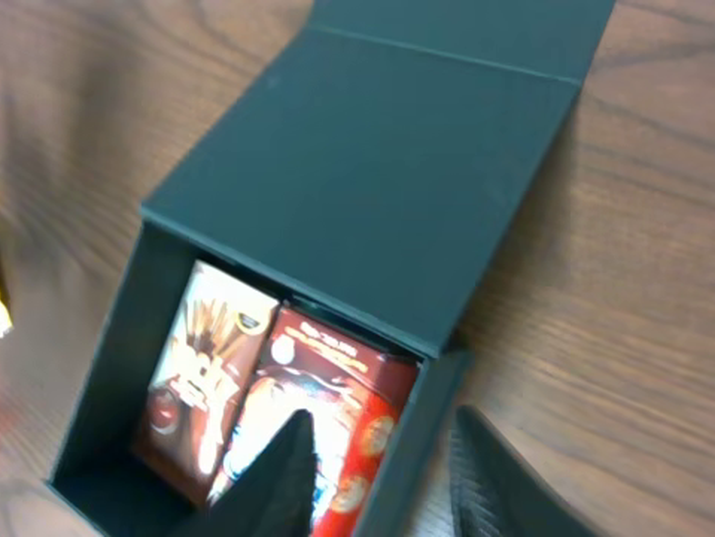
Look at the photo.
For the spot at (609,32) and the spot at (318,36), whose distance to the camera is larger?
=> The spot at (318,36)
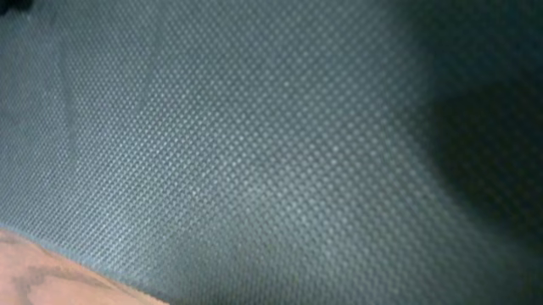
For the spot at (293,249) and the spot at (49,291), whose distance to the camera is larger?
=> The spot at (49,291)
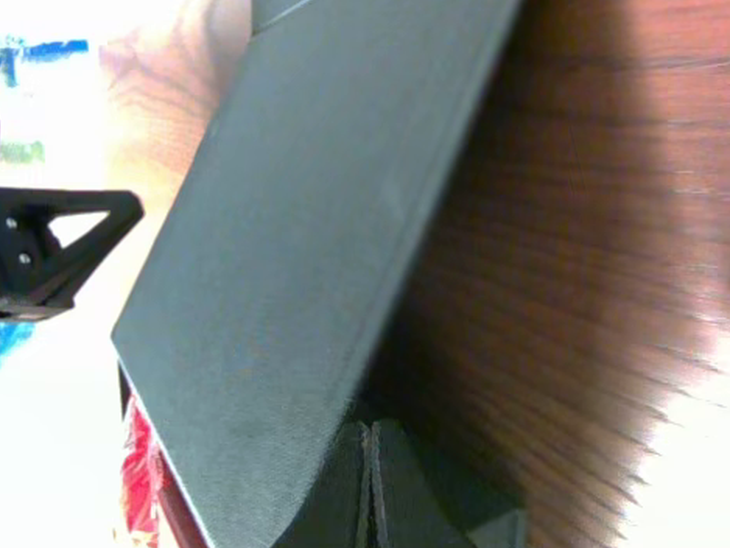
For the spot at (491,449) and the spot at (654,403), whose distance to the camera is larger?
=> The spot at (491,449)
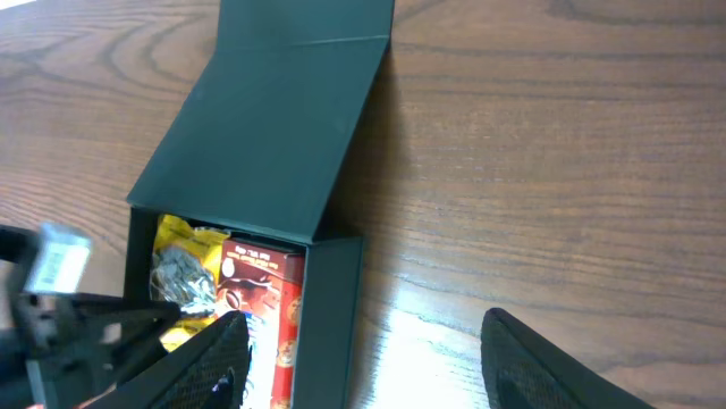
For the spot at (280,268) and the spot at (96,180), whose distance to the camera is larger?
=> The spot at (96,180)
